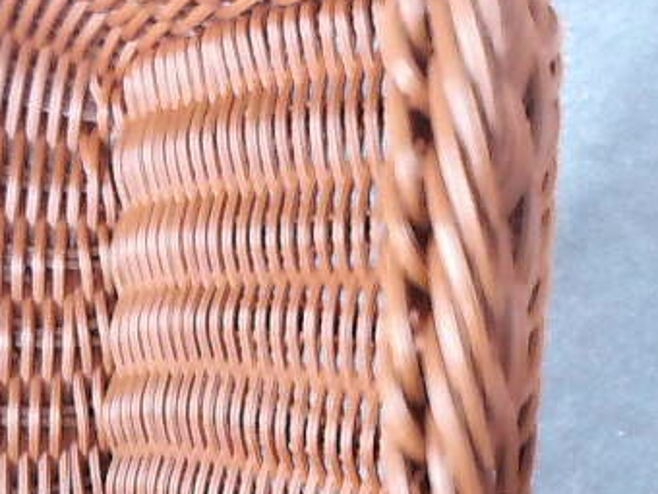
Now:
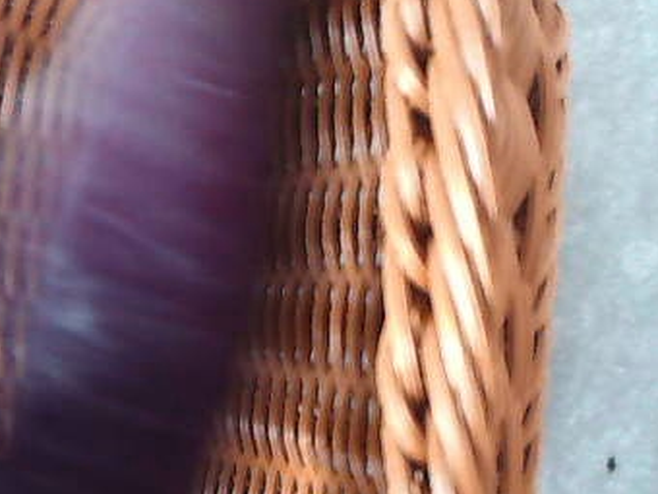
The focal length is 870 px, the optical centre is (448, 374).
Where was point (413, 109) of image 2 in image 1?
moved
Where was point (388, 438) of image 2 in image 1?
moved
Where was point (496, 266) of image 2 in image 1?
moved
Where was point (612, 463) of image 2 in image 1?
out of view
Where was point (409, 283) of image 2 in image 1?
moved
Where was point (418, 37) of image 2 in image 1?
moved
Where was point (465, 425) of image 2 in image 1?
moved
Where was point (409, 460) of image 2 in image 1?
moved
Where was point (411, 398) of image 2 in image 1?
moved
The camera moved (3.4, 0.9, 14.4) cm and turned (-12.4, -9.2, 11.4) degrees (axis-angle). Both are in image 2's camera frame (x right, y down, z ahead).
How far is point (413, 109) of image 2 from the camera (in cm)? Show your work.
In image 1: it moved, so can't triangulate
Depth by eye ~ 11.1 cm
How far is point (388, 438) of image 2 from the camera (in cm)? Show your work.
In image 1: it moved, so can't triangulate
Depth by eye ~ 10.9 cm
